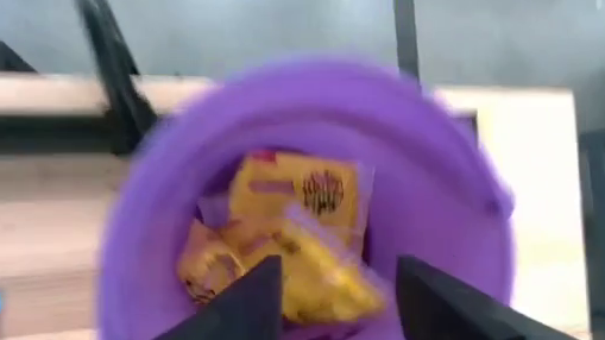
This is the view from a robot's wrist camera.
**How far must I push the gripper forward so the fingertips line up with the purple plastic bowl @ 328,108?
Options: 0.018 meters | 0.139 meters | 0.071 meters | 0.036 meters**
0.071 meters

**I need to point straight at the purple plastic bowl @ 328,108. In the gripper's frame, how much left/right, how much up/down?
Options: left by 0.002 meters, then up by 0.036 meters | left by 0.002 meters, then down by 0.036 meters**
left by 0.002 meters, then up by 0.036 meters

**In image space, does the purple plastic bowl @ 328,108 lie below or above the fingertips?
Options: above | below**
above

